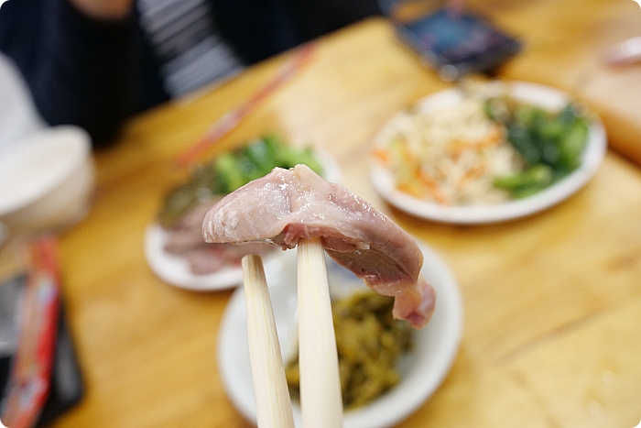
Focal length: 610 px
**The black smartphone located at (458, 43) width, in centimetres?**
About 7.7 centimetres.

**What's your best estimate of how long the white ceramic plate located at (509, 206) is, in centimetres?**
About 18.7 centimetres.

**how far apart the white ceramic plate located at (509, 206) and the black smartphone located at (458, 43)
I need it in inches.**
About 10.5 inches.

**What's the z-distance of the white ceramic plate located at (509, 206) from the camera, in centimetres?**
About 47.9 centimetres.

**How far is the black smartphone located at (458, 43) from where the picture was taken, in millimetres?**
About 674 millimetres.

